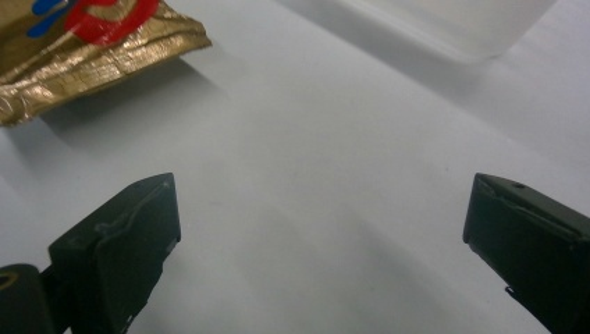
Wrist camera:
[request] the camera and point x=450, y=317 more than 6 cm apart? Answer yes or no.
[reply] yes
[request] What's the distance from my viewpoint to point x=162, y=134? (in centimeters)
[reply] approximately 15.1 cm
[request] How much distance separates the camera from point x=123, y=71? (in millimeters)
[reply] approximately 125 mm
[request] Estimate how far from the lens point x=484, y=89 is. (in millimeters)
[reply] approximately 180 mm
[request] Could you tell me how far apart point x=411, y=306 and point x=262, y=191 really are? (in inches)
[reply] approximately 3.1 in
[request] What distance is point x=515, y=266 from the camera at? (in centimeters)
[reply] approximately 7.4 cm
